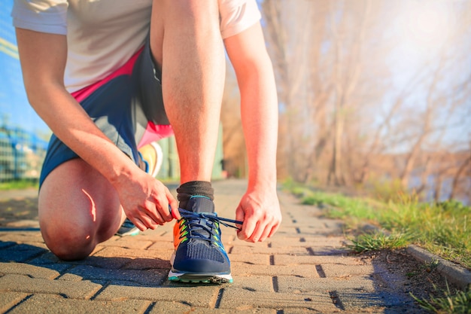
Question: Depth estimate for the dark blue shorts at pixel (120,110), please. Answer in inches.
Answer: about 45.7 inches

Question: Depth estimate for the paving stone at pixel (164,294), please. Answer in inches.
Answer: about 30.5 inches

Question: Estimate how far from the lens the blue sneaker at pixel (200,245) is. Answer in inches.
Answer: about 33.2 inches

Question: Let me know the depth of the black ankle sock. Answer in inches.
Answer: about 35.3 inches

